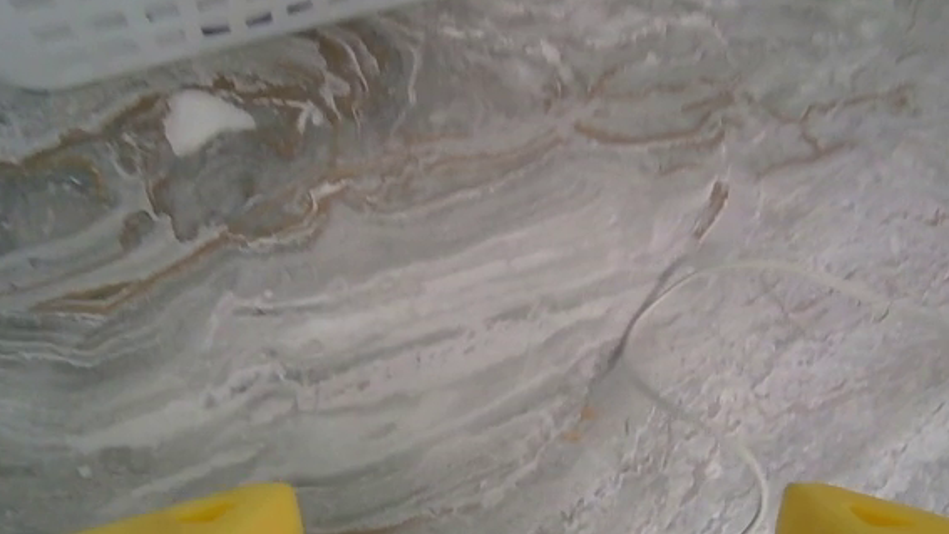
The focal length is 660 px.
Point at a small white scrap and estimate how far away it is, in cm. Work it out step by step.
Location: (198, 114)
Opposite edges: (164, 131), (230, 104)
Span in the image = √((230 - 164)² + (131 - 104)²) = 71 px
Real span ≈ 1.8 cm
Distance = focal length · real span / span in the image = 660 · 1.8 / 71 = 16.7 cm
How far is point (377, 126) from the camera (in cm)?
18.4
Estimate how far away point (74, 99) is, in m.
0.164
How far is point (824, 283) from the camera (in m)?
0.207
